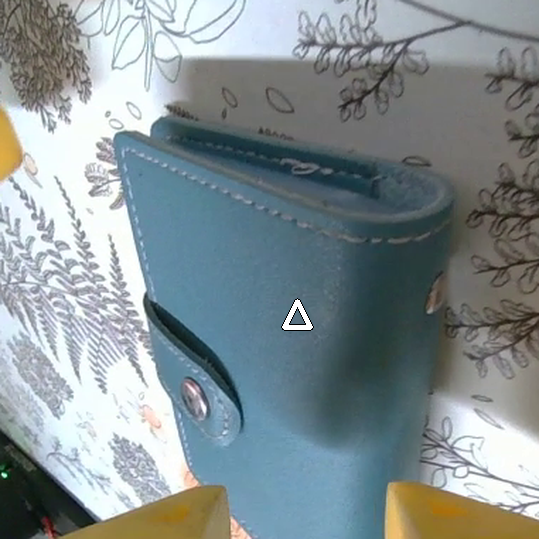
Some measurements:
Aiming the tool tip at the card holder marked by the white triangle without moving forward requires 0.2 cm left and 3.2 cm up.
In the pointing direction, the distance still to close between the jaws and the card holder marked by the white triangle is 0.8 cm.
